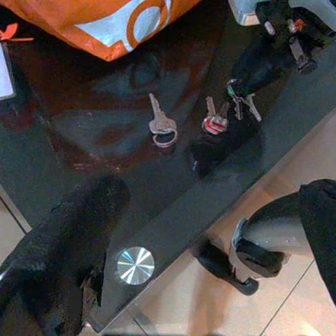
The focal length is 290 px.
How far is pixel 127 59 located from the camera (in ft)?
1.126

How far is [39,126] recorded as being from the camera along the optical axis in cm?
29.1

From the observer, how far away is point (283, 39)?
250mm

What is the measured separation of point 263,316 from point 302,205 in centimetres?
79.1

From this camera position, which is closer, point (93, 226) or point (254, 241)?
point (93, 226)

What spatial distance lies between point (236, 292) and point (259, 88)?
639 mm

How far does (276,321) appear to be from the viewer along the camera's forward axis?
0.747m

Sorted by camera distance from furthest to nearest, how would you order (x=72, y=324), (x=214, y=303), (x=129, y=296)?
(x=214, y=303) → (x=129, y=296) → (x=72, y=324)

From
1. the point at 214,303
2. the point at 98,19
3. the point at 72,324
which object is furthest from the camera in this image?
the point at 214,303

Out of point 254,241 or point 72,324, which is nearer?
point 72,324

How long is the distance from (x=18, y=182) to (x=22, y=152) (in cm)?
3.1

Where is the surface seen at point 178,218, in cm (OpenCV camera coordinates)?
(0.9, 4.7, 25.8)

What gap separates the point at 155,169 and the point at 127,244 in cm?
7.6

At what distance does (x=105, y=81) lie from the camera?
327mm

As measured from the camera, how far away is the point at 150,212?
0.259 meters

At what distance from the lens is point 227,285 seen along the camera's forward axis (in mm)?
781

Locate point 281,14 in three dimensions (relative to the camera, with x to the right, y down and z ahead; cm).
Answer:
(8.8, -11.8, 21.3)

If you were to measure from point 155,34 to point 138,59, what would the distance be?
0.047 meters

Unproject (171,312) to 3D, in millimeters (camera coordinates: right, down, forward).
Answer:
(9, 380, 744)

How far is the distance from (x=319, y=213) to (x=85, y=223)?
70 millimetres

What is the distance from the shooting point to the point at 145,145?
0.951 ft

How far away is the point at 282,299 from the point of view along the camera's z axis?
0.767 m

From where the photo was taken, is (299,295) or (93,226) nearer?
(93,226)
